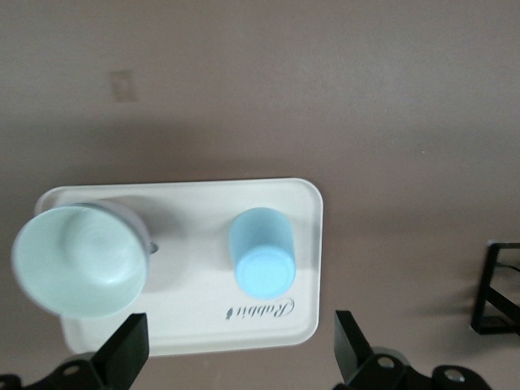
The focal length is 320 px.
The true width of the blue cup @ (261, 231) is 60 mm.
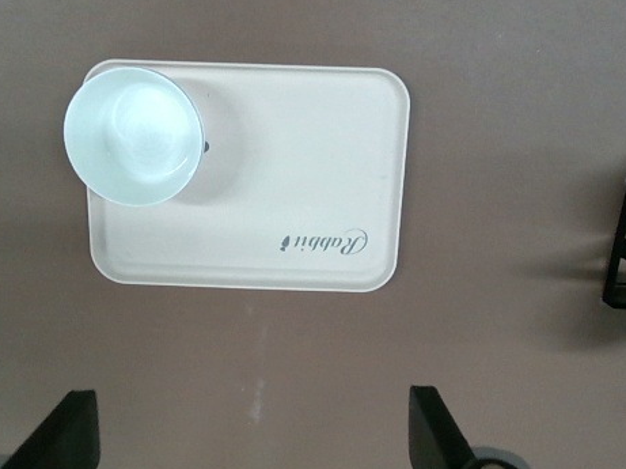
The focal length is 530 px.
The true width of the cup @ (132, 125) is 116 mm.
